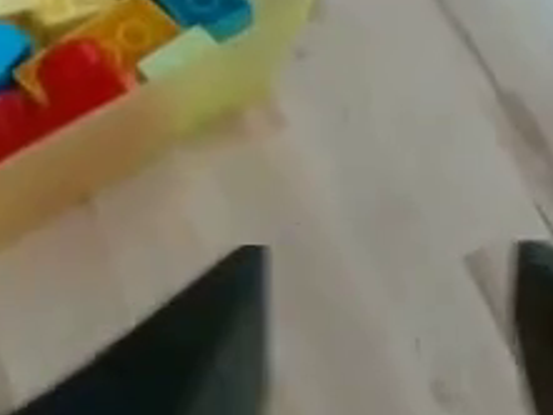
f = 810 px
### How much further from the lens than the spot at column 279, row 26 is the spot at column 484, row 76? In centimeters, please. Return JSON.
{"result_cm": 6.2}

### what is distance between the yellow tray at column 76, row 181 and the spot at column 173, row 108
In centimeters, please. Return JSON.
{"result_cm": 4.4}

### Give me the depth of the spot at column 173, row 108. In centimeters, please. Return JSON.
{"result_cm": 31.1}

